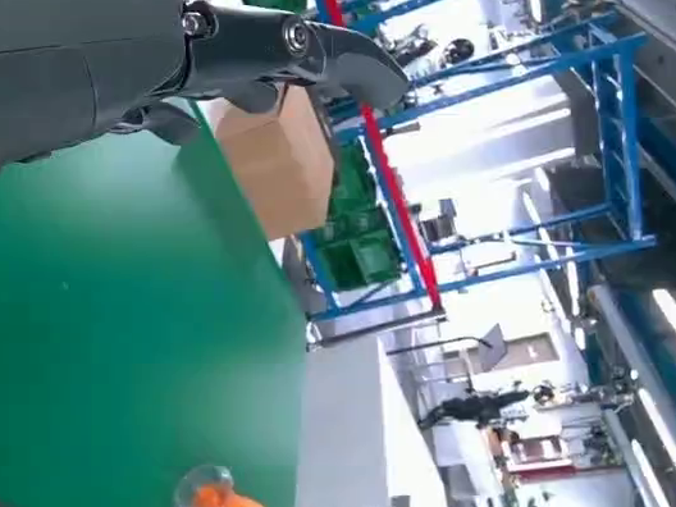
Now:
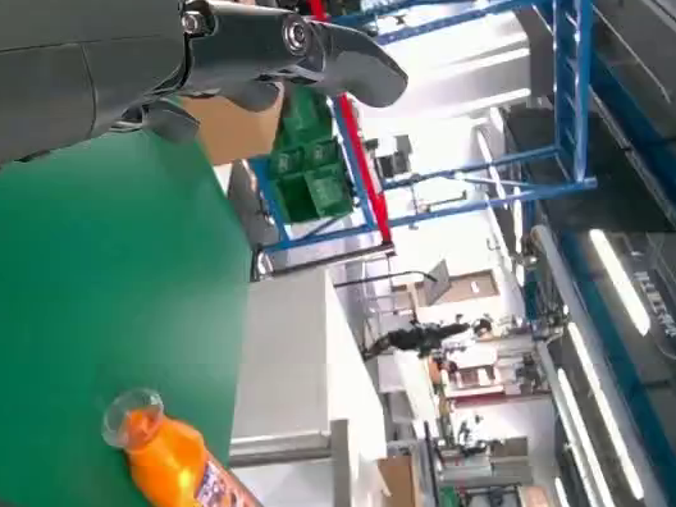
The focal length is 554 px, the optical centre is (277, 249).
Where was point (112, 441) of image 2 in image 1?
out of view
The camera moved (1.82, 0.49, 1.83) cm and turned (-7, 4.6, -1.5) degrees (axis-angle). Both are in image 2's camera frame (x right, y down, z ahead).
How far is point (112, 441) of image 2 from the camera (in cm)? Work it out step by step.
Match in image 1: out of view, so can't triangulate
Depth by eye ≈ 52.1 cm
